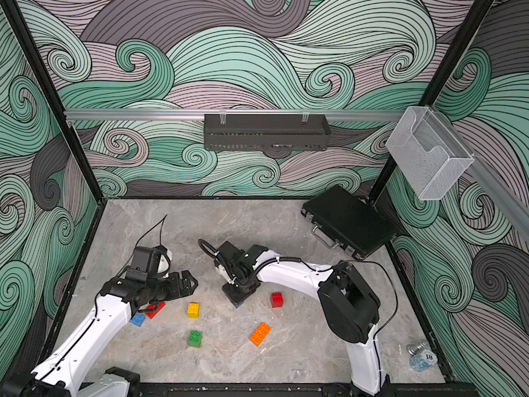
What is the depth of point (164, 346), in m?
0.847
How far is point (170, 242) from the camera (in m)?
1.096
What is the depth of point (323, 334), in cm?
86.9
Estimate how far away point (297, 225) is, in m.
1.147
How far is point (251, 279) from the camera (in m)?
0.677
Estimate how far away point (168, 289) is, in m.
0.723
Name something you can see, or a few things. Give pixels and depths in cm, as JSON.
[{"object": "green square lego brick", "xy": [194, 338], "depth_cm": 82.2}, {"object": "yellow square lego brick", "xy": [193, 309], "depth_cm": 88.0}]
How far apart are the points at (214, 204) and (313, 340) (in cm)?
63.9
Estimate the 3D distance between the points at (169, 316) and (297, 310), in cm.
40.7
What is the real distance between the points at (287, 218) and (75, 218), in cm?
82.8
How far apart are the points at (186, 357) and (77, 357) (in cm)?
44.0
